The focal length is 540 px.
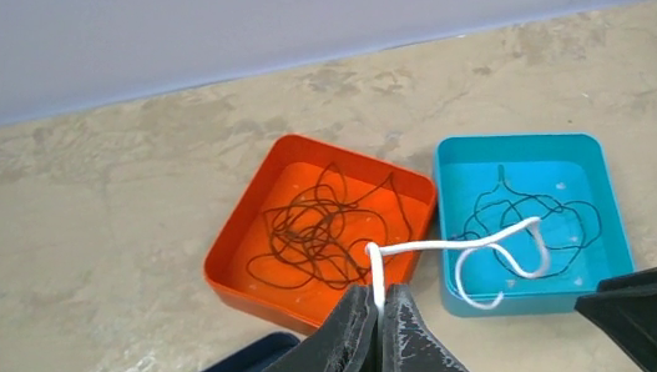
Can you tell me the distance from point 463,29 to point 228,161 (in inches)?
14.37

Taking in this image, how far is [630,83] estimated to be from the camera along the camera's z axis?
659mm

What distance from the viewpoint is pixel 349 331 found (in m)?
0.10

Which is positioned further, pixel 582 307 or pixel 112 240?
pixel 112 240

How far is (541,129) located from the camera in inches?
25.00

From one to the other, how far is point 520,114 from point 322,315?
13.68 inches

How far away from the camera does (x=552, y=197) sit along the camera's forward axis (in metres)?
0.58

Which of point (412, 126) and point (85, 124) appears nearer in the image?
point (412, 126)

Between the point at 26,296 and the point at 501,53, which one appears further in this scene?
the point at 501,53

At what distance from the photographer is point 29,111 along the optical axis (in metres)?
0.72

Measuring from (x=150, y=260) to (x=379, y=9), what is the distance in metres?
0.40

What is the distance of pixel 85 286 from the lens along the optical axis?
1.932 ft

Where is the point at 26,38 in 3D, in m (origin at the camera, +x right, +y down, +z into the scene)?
(-0.318, -0.157, 0.632)

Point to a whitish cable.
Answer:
(436,246)

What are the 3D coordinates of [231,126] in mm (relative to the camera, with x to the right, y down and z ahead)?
(-114, -71, 680)

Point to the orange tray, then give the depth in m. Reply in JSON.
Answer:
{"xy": [234, 231], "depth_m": 0.568}

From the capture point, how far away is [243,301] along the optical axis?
0.51 metres

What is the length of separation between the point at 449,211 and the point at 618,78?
0.31 m

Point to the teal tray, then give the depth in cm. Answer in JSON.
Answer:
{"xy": [610, 211], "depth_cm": 52.3}

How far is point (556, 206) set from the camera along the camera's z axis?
57.6 centimetres
